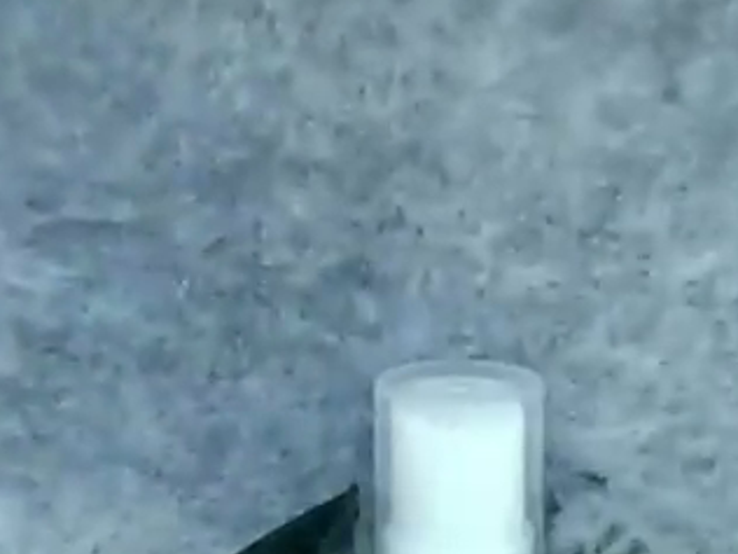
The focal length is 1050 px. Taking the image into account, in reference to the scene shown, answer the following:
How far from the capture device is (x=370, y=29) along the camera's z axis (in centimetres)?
10.9

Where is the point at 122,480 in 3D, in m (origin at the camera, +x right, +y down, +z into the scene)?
(-0.029, 0.024, 0.123)

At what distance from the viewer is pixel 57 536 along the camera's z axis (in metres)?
0.125

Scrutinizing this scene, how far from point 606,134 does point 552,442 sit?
0.111 ft

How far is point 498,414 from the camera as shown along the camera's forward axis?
10.7cm

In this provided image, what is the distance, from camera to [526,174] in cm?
11.0

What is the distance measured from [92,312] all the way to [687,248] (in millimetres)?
65

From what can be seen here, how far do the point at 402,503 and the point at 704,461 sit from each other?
0.034 metres

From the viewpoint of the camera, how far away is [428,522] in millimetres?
109

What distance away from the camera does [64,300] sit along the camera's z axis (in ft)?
0.390

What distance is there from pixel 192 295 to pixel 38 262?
0.057 ft

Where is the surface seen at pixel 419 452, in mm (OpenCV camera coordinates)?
(5, 18, 108)

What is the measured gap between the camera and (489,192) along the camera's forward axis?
111mm

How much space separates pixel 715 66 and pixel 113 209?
64 mm

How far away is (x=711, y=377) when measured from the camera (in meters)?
0.112

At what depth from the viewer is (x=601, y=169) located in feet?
0.359

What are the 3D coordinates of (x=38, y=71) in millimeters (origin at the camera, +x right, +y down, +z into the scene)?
(-34, -21, 114)
